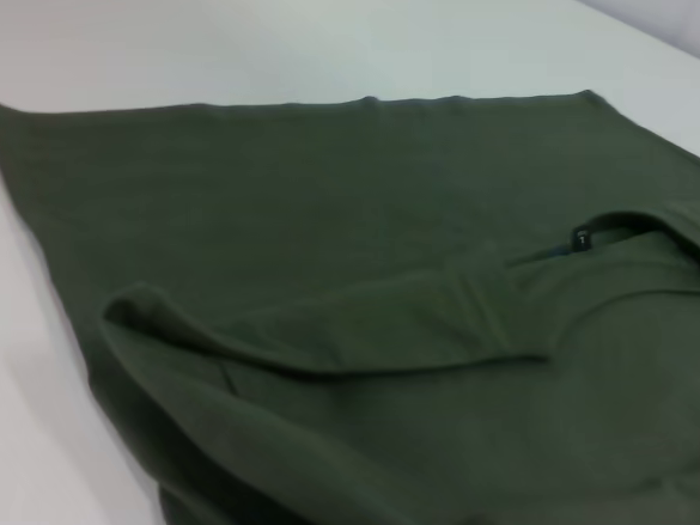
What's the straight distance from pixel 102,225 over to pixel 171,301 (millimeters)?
approx 72 mm
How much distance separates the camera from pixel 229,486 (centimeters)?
Approximately 26.0 cm.
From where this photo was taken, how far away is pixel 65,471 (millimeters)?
It's roughly 247 mm from the lens.
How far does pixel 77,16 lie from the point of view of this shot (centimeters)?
I'd say 59.0 cm.
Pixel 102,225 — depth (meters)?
Depth: 0.366 m.
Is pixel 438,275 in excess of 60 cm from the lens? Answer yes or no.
no
